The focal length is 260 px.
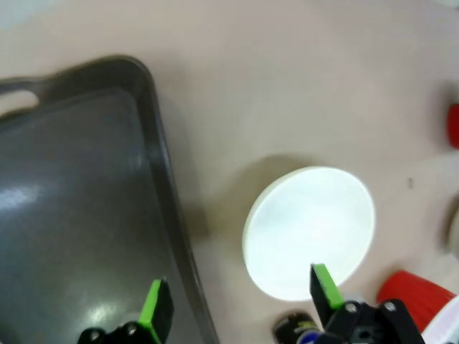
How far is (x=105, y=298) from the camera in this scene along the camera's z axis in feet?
0.704

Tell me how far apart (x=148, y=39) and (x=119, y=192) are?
0.126 meters

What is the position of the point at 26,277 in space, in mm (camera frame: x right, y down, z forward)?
(-211, 106, 195)

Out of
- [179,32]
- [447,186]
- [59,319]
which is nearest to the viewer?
[179,32]

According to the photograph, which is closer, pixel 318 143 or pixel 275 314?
pixel 318 143

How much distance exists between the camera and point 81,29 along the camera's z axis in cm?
16.7

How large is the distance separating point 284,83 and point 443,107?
0.756ft

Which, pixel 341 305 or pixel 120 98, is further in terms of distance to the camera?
pixel 120 98

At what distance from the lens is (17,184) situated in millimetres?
179

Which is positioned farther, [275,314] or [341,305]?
[275,314]

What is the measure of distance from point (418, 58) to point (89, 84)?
34.1 centimetres

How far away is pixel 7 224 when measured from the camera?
0.183 m

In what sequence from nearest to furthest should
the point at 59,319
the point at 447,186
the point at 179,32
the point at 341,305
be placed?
the point at 341,305, the point at 179,32, the point at 59,319, the point at 447,186

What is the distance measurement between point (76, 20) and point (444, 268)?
58.9 centimetres

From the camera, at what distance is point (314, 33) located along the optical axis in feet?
0.662

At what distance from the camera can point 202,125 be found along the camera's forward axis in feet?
0.664

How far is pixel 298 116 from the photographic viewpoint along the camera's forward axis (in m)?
0.215

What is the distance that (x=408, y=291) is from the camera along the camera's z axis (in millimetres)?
237

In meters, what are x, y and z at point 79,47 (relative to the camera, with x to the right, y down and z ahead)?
(-0.123, -0.106, 0.171)

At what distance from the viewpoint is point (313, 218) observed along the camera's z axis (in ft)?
0.627

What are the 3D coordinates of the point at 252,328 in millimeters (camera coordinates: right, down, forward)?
(26, 169, 254)

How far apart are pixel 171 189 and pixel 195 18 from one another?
13.8 cm

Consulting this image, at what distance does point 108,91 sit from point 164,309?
0.530ft
